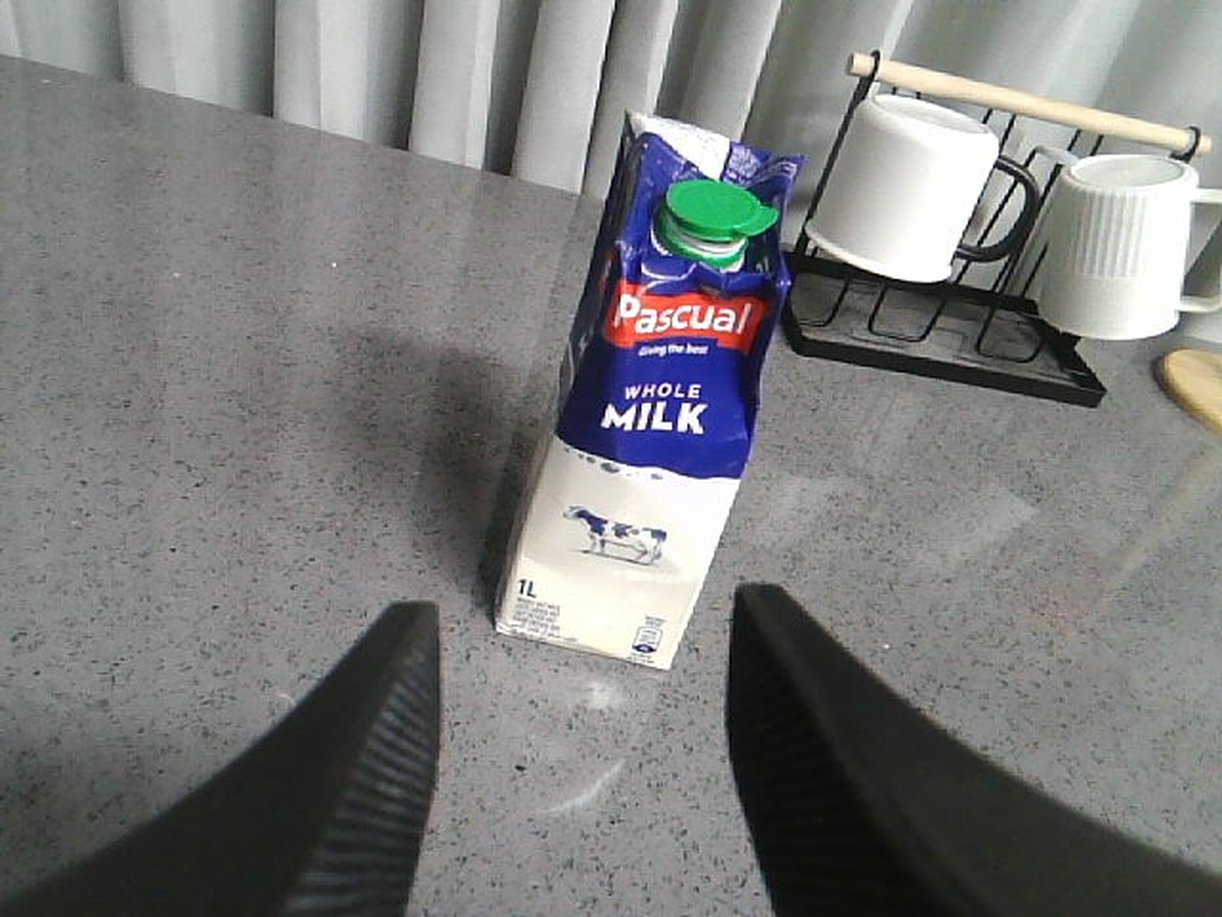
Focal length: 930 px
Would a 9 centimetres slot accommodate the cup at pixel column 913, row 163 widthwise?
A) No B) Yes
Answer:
A
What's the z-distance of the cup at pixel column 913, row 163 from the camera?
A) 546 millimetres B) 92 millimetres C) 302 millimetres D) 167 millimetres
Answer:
A
